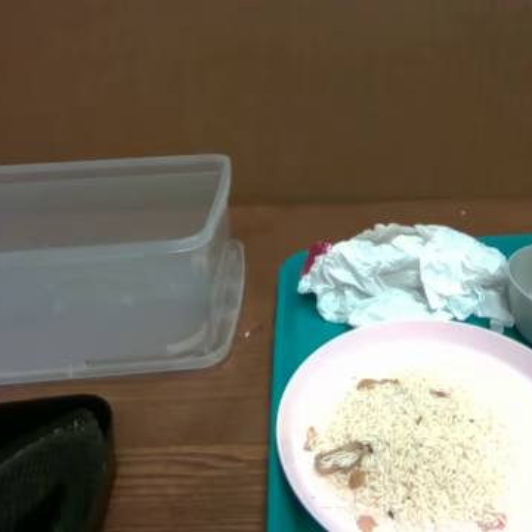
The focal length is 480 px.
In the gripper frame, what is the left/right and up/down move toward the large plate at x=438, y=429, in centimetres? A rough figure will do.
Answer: 6 centimetres right; 14 centimetres down.
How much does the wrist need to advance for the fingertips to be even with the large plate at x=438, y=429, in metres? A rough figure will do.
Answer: 0.15 metres.
